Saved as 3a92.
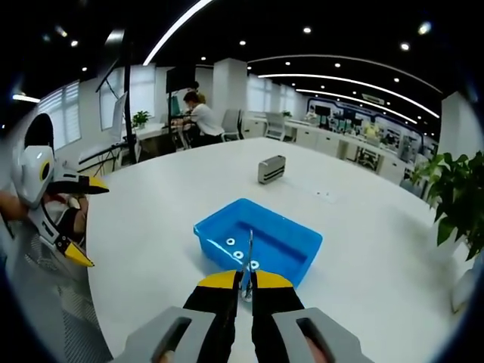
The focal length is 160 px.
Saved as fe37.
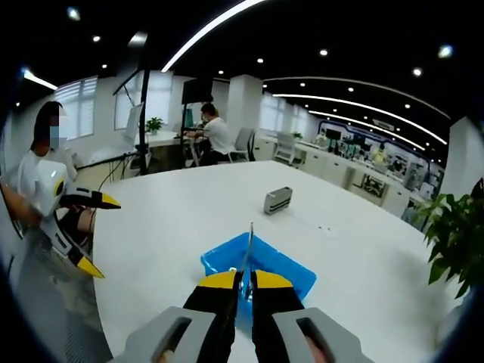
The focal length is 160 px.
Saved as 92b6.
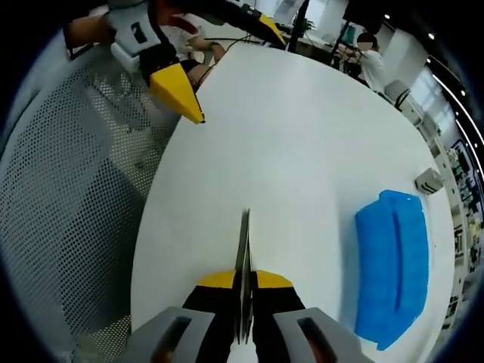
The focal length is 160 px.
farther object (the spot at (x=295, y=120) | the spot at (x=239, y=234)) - The spot at (x=295, y=120)
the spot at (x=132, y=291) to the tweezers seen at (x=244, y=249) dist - 0.12 metres
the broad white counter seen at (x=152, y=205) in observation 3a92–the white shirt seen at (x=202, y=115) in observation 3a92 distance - 1.99 metres
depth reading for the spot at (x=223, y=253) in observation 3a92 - 0.20 metres
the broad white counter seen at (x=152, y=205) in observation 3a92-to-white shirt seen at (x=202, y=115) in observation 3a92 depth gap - 1.62 metres
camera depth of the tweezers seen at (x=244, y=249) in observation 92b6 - 0.13 metres
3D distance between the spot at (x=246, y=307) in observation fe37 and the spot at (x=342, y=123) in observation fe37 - 6.67 metres
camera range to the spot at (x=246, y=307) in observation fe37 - 0.20 metres
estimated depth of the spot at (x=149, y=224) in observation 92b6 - 0.13 metres
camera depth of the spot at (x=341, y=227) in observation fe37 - 0.47 metres
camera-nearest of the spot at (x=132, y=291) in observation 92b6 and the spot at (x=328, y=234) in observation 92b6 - The spot at (x=132, y=291) in observation 92b6
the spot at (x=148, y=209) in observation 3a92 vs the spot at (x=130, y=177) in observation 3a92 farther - The spot at (x=130, y=177) in observation 3a92
